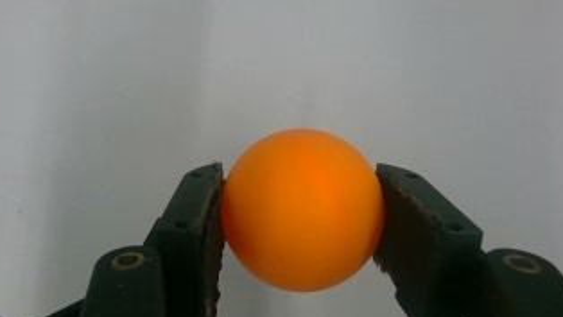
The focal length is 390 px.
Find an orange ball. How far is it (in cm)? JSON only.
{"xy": [300, 201], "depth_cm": 7.5}
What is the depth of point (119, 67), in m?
0.184
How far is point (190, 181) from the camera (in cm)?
8.9
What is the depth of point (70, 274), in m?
0.176
